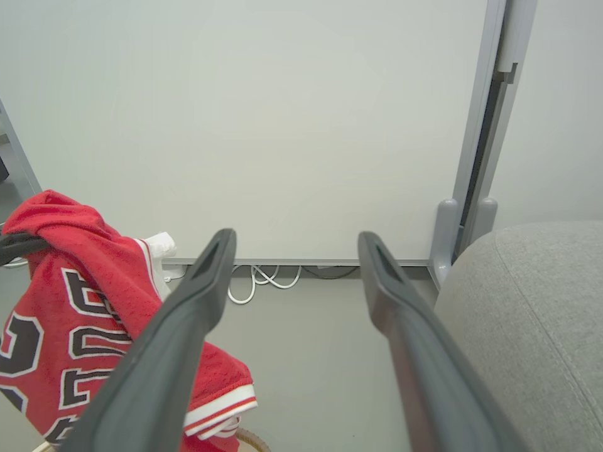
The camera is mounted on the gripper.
How much is the distance from the hanging jersey near 69,295 to the seat near 578,326? Measure in cm. Roughly is fine. -> 37 cm.
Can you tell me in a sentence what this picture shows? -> Two grey gripper fingers reach out over a grey floor in front of pale panels, with red lettered fabric on the left and a rounded grey upholstered piece on the right.
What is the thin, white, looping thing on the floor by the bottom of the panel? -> A white cable
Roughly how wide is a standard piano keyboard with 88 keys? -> A standard 88-key piano keyboard is about 1.2 metres wide.
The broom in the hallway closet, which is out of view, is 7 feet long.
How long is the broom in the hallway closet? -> 7 feet
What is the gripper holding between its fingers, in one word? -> Nothing
